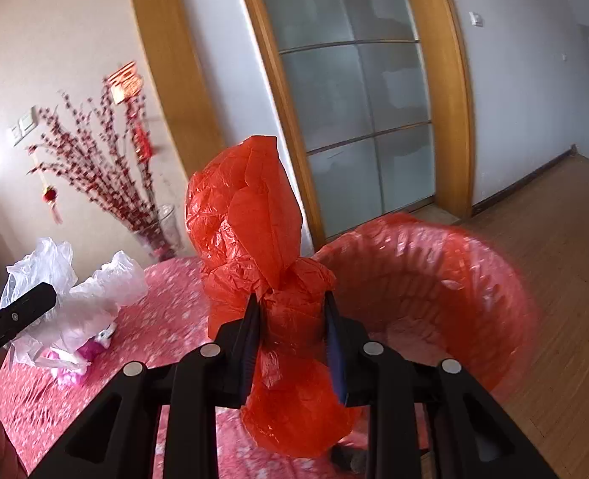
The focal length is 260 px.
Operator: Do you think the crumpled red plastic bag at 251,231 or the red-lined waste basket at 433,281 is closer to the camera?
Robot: crumpled red plastic bag
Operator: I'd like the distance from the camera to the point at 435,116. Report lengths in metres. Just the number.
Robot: 1.242
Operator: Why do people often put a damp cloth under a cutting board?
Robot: It keeps the board from sliding around while they chop.
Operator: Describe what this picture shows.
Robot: A black gripper is at a crumpled piece of thin red plastic in a room with a red patterned tablecloth, a vase of decorative branches, a white plastic bag and a wood-framed door with frosted panels.
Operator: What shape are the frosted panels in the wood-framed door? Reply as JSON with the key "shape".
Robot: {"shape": "rectangular"}
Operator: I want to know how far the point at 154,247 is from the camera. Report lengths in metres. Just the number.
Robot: 0.586
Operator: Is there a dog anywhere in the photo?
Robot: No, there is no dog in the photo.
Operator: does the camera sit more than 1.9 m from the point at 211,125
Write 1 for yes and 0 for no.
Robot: 0
